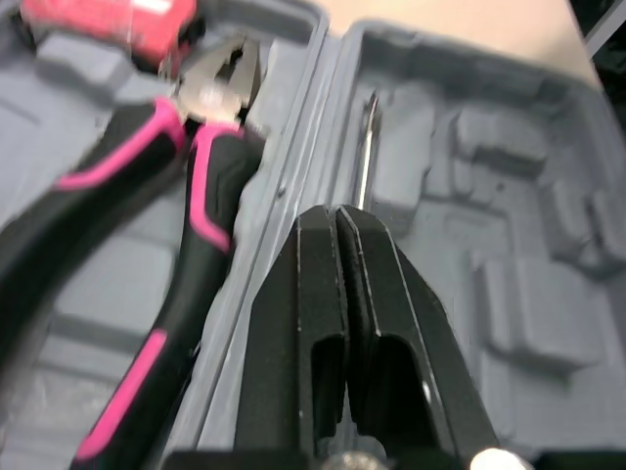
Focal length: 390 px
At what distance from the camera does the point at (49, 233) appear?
roughly 9.5 cm

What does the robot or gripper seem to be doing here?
It seems to be picking up tools from a case or putting them away in it.

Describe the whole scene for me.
A black gripper reaches over an open grey plastic case with moulded compartments. On the left side are pliers with black and pink handles and a red item near the top, and a thin metal tool lies just beyond the gripper's tips. The right side is mostly empty, and a light tan surface shows behind the case.

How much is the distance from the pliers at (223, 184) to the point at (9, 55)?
roughly 10.1 cm

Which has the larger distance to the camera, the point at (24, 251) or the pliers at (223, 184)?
the pliers at (223, 184)

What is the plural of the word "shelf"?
Shelves

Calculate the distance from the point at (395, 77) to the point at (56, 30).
roughly 13.6 cm

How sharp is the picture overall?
Rather soft, with blurry areas

